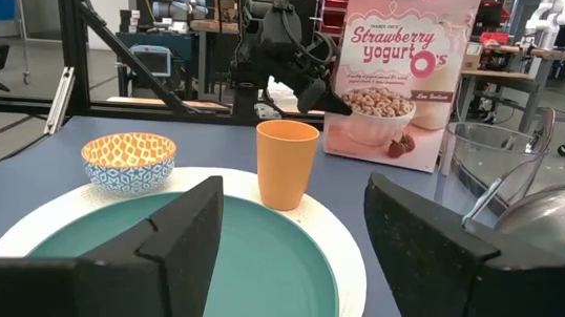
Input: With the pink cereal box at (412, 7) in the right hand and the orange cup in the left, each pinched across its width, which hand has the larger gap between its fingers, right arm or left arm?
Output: right arm
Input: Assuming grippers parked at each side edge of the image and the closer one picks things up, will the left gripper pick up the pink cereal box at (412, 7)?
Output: no
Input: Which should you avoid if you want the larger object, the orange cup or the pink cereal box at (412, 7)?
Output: the orange cup
